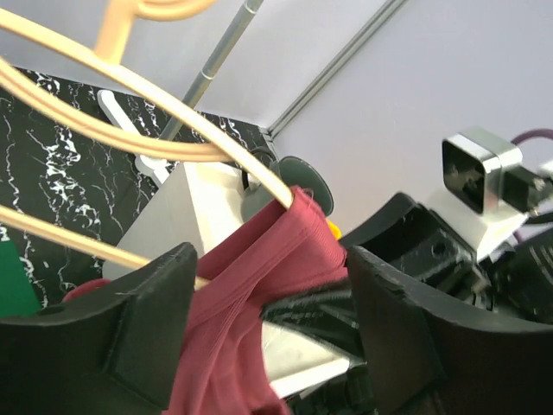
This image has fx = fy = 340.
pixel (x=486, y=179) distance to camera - 19 cm.
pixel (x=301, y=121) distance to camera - 109 cm.
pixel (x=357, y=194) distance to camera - 96 cm.
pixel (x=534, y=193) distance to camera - 18 cm.
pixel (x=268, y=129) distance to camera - 116 cm.
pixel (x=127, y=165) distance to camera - 67 cm.
